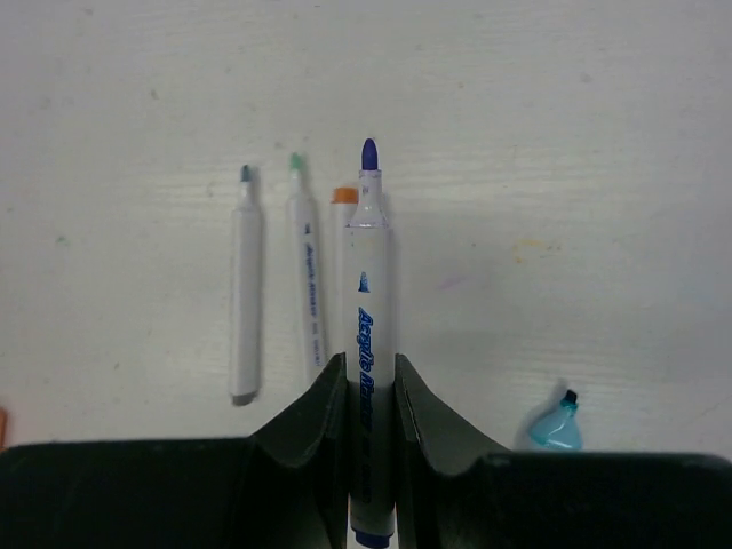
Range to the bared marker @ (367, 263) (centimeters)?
10.9 centimeters
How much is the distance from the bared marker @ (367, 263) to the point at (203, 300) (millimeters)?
137 millimeters
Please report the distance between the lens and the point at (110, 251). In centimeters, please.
22.3 centimeters
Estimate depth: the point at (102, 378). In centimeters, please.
23.2 centimeters
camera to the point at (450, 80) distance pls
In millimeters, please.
189 millimeters
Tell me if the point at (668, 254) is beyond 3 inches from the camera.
yes
